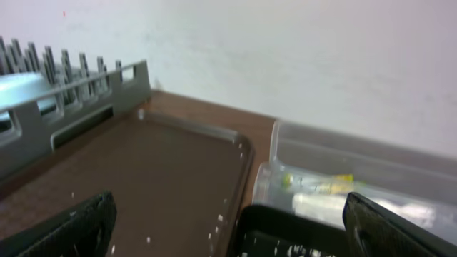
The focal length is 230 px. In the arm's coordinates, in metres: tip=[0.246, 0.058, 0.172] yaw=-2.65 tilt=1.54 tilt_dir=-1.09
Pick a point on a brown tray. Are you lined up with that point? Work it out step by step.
Brown tray: at (170, 163)
Spot straight below the gripper: below the image
Error right in the image ≈ -0.082 m
Error up in the image ≈ 0.257 m
Image right, in the arm's axes = (cos(yaw), sin(yaw)) = (cos(-2.65), sin(-2.65)) = (-0.882, -0.472)
Image up, in the arm's axes = (-sin(yaw), cos(yaw)) = (0.472, -0.882)
Move = error right × image right + error up × image up = -0.082 × (-0.882, -0.472) + 0.257 × (0.472, -0.882) = (0.194, -0.188) m
New position = tip + move = (0.246, 0.058) + (0.194, -0.188) = (0.440, -0.130) m
Length of the move = √(0.194² + (-0.188)²) = 0.270 m
Lined up (within 0.02 m)? 0.270 ≥ 0.02, so no
